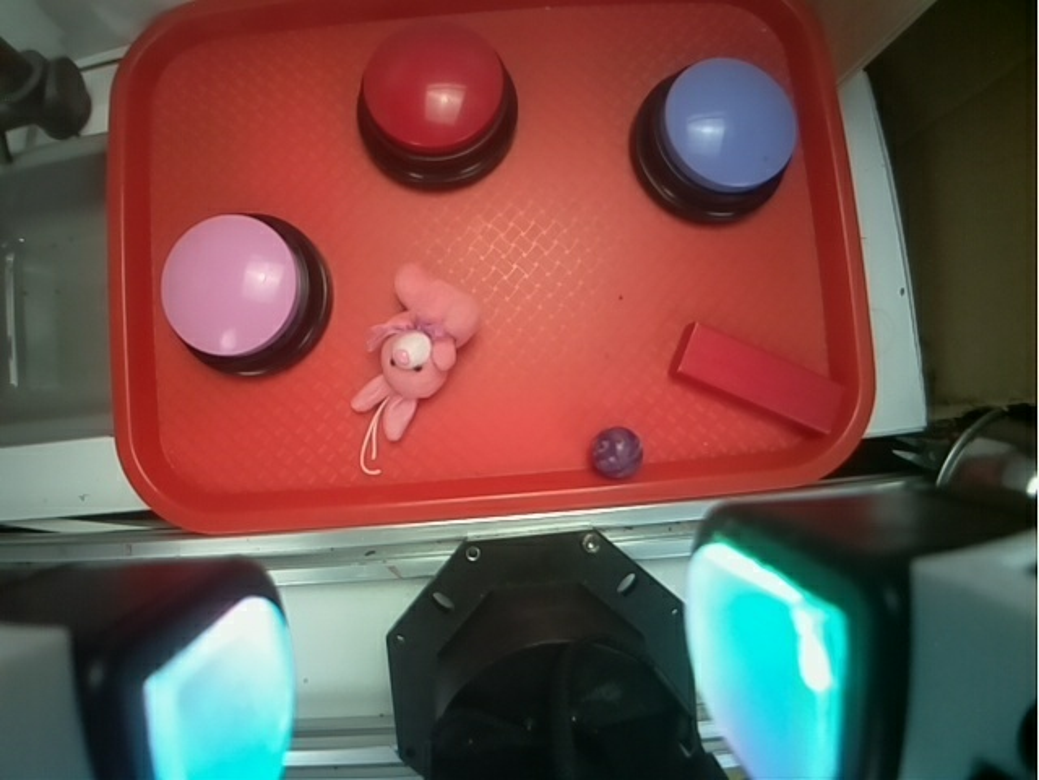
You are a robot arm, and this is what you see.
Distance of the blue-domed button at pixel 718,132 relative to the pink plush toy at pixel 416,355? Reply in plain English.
As the crow flies, the pink plush toy to the blue-domed button at pixel 718,132 is 18.6 cm.
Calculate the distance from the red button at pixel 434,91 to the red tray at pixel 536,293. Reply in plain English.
The distance separating the red button at pixel 434,91 and the red tray is roughly 11.1 cm.
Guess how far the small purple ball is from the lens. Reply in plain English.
The distance between the lens and the small purple ball is 27.2 cm.
